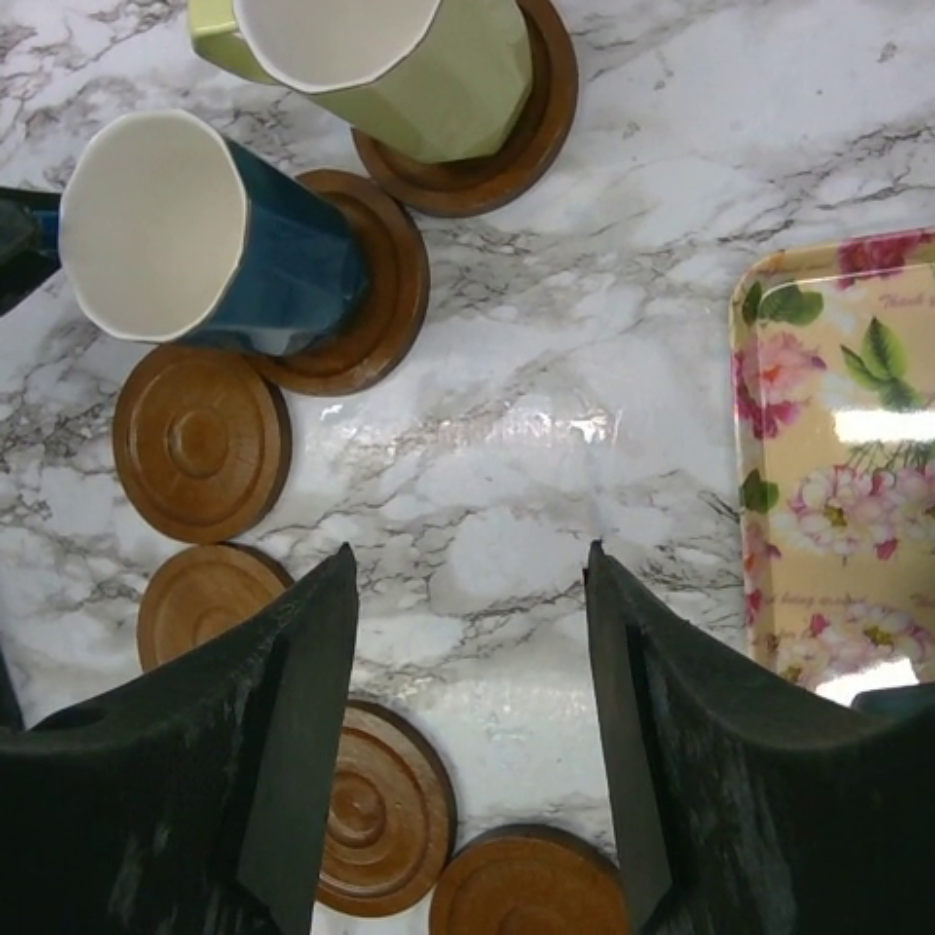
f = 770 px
(1) How far away is the dark blue cup at pixel <191, 244> from the hand's fingertips?
A) 2.6 in
B) 7.7 in
C) 4.4 in
Solution: B
(2) Follow the gripper's pointing line: does it get within 1.8 in of the pale yellow-green cup at pixel <429, 76>?
A) No
B) Yes
Solution: B
(3) I need to line up with the floral tray at pixel <900, 355>. How far sideways?
A) right: 6.5 in
B) left: 6.5 in
Solution: A
(4) How much further along its pointing direction must the tool tip go to reach the level of the floral tray at pixel <900, 355>?
A) 2.6 in
B) 12.5 in
C) 5.7 in
D) 27.4 in
Solution: C
(5) Compute the depth of the pale yellow-green cup at pixel <429, 76> in camera coordinates.
A) 9.9 in
B) 14.1 in
Solution: A
